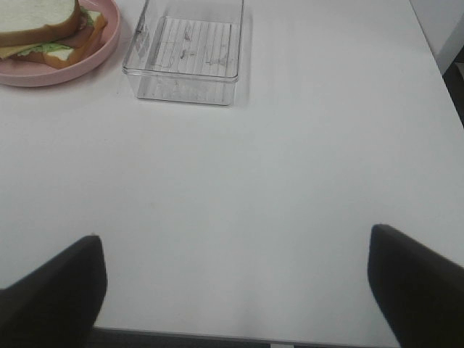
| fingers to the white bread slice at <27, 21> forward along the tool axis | 37 centimeters |
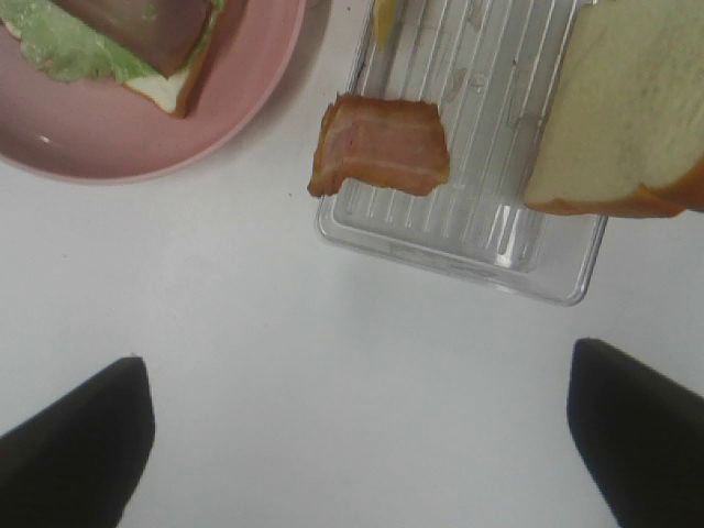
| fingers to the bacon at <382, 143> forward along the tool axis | 19 centimeters |
